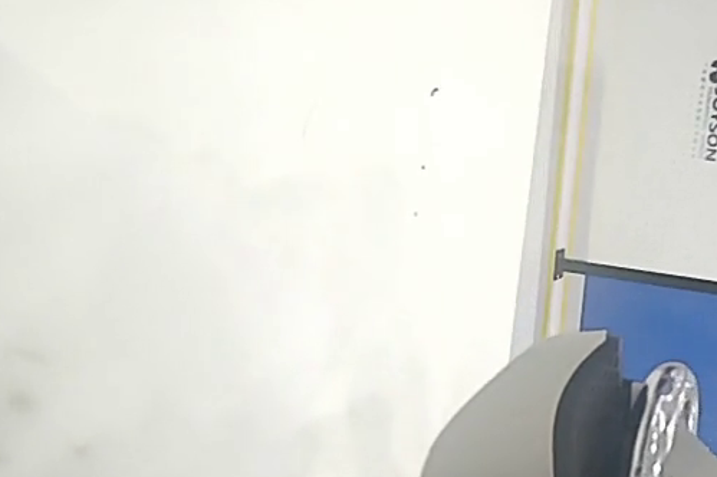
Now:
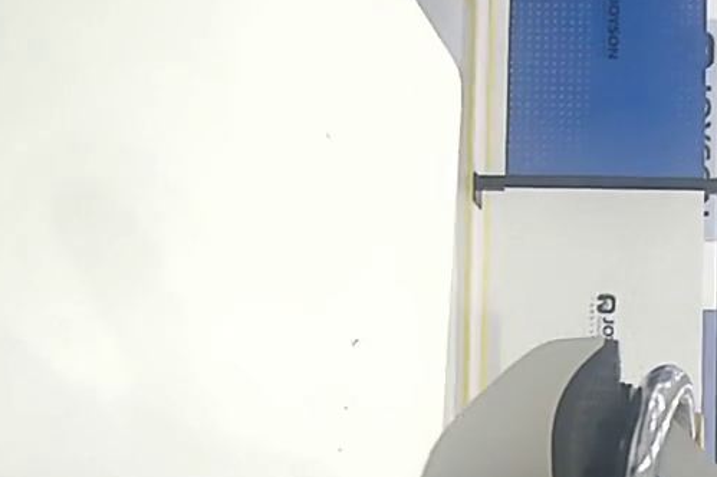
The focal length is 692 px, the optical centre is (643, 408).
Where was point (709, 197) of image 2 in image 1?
out of view
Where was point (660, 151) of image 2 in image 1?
out of view
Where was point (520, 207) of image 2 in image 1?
out of view
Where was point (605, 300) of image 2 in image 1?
out of view
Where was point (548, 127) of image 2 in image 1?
out of view
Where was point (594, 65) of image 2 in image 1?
out of view
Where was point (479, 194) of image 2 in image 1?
out of view
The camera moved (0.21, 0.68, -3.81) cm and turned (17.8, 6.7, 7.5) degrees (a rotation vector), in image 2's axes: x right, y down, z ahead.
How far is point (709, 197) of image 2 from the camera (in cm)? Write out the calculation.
In image 1: out of view, so can't triangulate
Depth by eye ≈ 333.8 cm
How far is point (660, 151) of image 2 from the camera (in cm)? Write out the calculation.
In image 1: out of view, so can't triangulate
Depth by eye ≈ 329.6 cm
